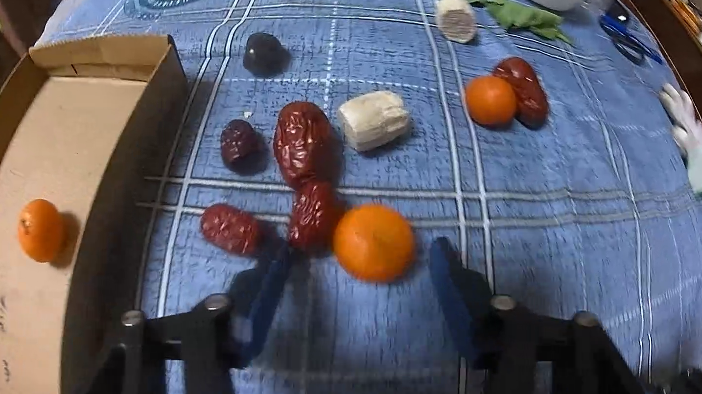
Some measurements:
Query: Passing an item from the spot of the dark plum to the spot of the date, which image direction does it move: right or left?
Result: Right.
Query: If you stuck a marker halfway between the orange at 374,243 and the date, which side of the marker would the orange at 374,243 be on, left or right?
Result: Left.
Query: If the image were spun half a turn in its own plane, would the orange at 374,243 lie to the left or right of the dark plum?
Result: Left.
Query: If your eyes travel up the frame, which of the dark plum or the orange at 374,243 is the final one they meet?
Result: The dark plum.
